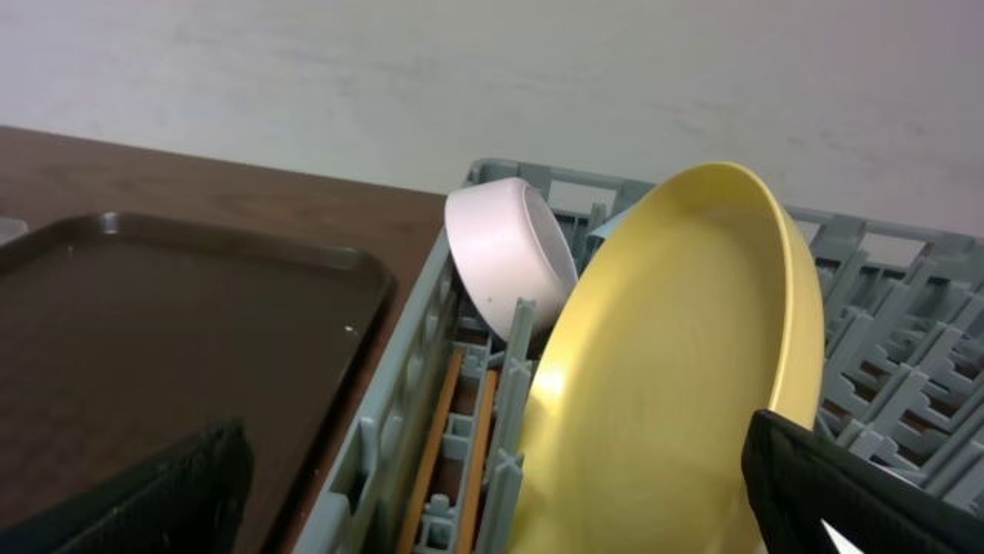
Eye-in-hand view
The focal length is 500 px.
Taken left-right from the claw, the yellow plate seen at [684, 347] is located 0.078m to the right.
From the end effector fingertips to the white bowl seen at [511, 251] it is 0.209m.
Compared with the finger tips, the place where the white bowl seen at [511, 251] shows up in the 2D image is higher.
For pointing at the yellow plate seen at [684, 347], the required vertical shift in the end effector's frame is down.
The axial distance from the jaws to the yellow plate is 0.097m.
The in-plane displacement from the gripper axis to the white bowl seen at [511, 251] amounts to 0.013m to the right and 0.040m down.
